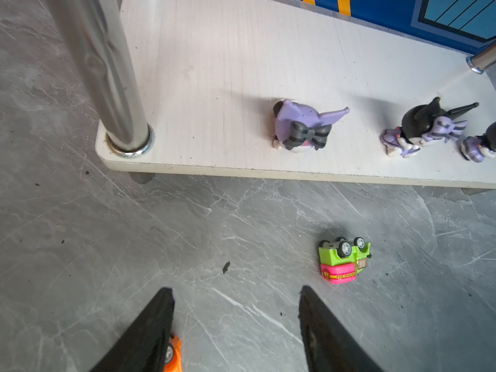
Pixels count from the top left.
**Question:** The green-pink car at pixel (344, 258) within 3 in of the fingers' ends? Return a boolean.
**Answer:** false

